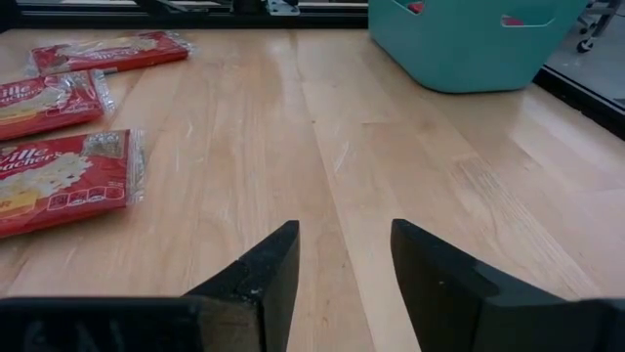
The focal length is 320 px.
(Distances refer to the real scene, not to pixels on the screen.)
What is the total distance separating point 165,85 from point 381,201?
278 mm

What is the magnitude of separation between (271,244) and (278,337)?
0.073 ft

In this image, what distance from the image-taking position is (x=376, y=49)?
473mm

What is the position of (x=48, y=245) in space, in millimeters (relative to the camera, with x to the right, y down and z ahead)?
(-160, 41, 188)

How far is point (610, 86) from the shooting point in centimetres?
245.6

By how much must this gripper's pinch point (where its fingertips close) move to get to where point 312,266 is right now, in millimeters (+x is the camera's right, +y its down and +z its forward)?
(-11, 34, 77)

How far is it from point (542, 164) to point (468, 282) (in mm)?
270

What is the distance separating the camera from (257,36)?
493 millimetres

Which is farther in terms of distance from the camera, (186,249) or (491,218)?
(491,218)

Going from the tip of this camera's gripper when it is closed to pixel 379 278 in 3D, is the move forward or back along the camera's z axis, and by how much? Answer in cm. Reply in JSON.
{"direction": "forward", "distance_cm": 7.3}

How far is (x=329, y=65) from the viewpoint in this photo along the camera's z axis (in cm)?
41.9

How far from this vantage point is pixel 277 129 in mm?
295

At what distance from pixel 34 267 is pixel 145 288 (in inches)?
2.67

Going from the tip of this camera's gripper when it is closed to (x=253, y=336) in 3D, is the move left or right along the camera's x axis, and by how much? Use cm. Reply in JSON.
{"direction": "left", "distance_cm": 2.1}

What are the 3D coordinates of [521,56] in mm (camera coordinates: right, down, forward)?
(224, -131, 337)

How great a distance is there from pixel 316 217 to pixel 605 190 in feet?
0.771

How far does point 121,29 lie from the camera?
0.489 meters

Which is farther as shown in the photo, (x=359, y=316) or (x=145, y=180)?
(x=145, y=180)

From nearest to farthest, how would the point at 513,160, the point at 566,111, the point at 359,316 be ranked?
the point at 359,316 → the point at 513,160 → the point at 566,111

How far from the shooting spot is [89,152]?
0.234 m

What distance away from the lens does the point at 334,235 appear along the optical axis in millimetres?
204

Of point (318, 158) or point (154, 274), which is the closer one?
point (154, 274)

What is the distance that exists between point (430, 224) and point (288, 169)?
11.3cm

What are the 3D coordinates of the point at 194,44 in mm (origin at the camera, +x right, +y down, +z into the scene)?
(-174, -194, 458)

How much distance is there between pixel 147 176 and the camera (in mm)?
238

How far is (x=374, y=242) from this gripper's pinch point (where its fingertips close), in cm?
9.9

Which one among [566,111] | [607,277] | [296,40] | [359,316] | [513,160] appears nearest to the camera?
[359,316]
